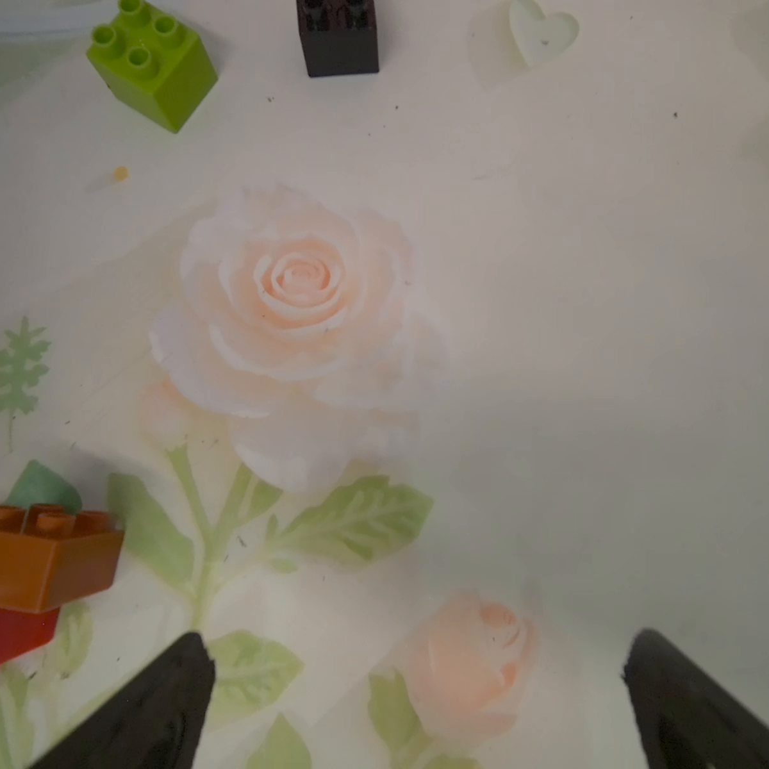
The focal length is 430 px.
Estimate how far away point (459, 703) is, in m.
0.155
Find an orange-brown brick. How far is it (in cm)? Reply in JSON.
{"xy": [27, 567], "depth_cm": 12.9}
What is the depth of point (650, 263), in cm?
18.5
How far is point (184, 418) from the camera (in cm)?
16.6
